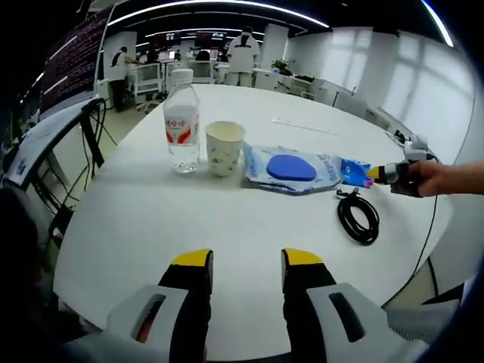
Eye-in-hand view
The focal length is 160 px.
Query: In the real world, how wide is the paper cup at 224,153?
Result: around 2.1 in
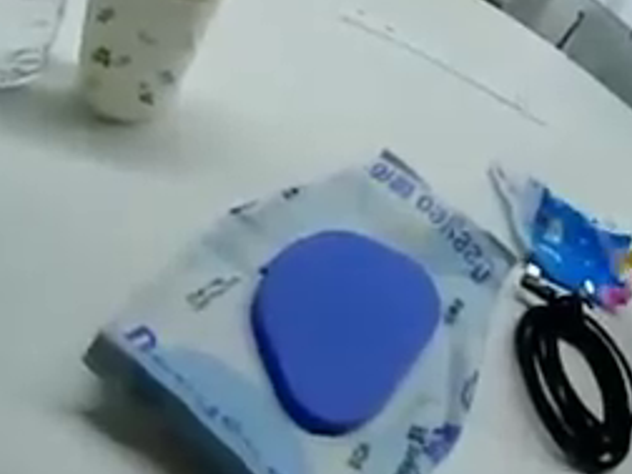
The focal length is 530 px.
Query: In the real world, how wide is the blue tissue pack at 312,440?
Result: around 5.4 in
